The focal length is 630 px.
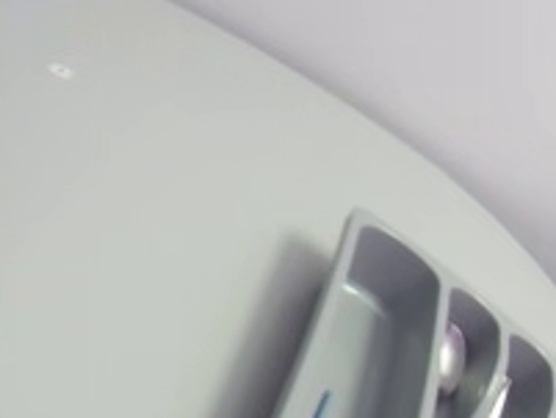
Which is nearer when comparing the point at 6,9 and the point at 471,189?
the point at 6,9

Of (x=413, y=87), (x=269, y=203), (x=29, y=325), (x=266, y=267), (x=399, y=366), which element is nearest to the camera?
(x=29, y=325)

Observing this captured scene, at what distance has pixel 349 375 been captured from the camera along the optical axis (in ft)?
1.388

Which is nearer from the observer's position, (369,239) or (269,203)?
(369,239)

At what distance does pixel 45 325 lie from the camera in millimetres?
326

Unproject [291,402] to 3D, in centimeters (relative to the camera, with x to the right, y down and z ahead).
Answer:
(1.0, 9.7, 31.4)

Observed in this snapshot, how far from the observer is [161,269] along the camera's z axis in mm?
403

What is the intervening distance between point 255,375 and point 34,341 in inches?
5.44

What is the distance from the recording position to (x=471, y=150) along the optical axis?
0.761 m

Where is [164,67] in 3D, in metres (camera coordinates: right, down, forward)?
(-0.106, -0.139, 0.603)

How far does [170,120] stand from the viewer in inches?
21.16

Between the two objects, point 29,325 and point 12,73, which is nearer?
point 29,325

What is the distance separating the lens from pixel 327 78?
761 mm

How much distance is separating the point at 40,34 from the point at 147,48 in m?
0.114

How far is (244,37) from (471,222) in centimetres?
34.3

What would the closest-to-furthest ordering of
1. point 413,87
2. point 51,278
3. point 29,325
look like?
point 29,325 → point 51,278 → point 413,87

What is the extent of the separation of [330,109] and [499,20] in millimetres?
230

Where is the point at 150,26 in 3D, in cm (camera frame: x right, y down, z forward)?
(-12.9, -20.1, 66.0)

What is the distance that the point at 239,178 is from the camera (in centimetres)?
52.2

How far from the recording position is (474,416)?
1.373 feet

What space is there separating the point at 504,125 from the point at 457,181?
9.7cm

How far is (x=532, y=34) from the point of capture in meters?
0.669

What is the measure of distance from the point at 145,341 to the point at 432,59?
0.516 meters
